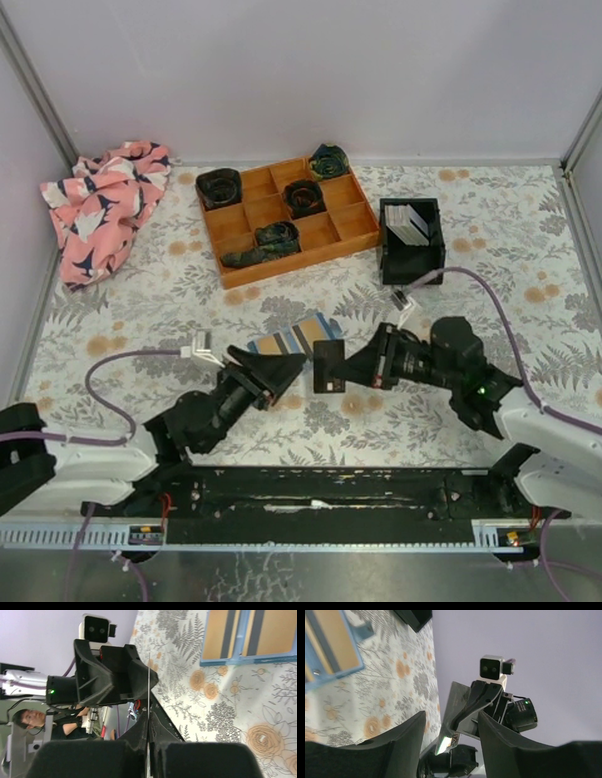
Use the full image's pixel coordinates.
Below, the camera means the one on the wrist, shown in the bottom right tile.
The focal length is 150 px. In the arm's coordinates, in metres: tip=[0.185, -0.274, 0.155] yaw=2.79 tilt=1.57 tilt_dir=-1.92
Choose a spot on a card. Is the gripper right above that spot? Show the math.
Card: at (453, 711)
Going straight down, the gripper lands at: (321, 726)
Offset right in the picture ≈ 0.025 m
Offset up in the picture ≈ 0.020 m
Picture right, in the arm's axes = (cos(yaw), sin(yaw)) = (cos(2.79), sin(2.79)) = (-0.939, 0.344)
Picture up, in the arm's axes = (-sin(yaw), cos(yaw)) = (-0.344, -0.939)
Move = offset right × picture right + offset up × picture up = 0.025 × (-0.939, 0.344) + 0.020 × (-0.344, -0.939) = (-0.030, -0.010) m
Target = tip + move = (0.185, -0.274) + (-0.030, -0.010) = (0.155, -0.284) m
Distance to move = √((-0.030)² + (-0.010)²) = 0.032 m
Lined up (within 0.02 m)? 0.032 ≥ 0.02, so no
